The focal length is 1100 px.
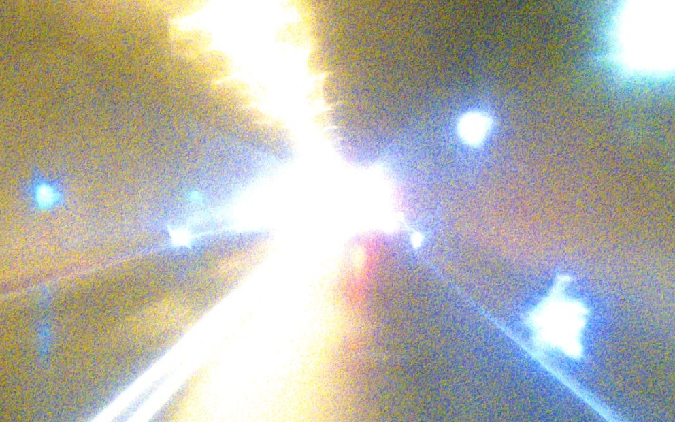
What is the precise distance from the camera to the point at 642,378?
27.8 ft

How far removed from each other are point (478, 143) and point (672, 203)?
1781cm

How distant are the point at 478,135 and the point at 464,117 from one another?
61cm

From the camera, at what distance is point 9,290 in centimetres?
1677

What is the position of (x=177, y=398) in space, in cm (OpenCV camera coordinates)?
(-120, 135, 834)

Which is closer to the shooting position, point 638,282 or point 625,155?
point 638,282

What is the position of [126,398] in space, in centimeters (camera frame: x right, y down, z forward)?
(-155, 131, 816)

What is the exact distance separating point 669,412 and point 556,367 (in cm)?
258

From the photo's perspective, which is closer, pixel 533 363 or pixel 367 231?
pixel 533 363

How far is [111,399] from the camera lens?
7.91m

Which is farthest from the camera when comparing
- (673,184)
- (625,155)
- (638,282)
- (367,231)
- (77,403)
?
(367,231)

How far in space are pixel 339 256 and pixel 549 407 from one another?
2873 cm

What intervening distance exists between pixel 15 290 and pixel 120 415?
386 inches

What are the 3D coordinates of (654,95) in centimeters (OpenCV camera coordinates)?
(375, -130, 1288)

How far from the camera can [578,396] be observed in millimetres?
8745

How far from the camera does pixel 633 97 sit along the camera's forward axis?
1398 centimetres

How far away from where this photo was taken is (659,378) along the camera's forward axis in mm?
8405

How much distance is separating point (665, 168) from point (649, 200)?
68 centimetres

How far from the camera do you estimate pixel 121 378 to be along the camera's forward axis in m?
8.25

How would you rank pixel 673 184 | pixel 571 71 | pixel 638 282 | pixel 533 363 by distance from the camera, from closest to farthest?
pixel 533 363, pixel 673 184, pixel 638 282, pixel 571 71

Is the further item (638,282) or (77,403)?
(638,282)

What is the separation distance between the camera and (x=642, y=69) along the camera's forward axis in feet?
39.8

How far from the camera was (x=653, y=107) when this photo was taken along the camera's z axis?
1298 centimetres
